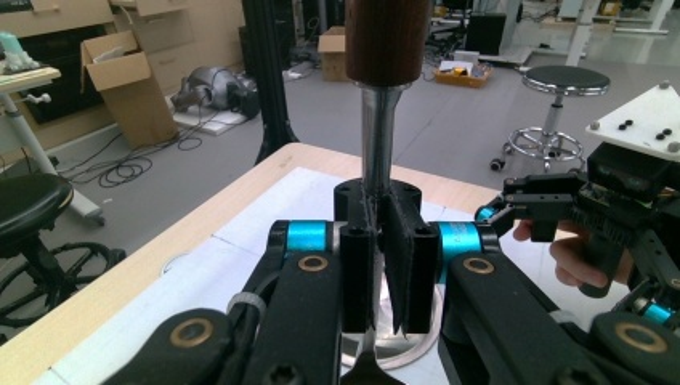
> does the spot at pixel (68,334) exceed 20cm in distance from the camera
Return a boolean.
true
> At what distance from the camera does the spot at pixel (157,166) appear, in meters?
1.901m
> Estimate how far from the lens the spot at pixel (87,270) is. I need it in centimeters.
122.7cm
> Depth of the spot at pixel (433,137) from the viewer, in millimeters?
2030mm
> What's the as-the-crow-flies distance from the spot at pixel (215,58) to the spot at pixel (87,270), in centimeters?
223.6cm
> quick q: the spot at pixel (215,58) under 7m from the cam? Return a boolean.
true
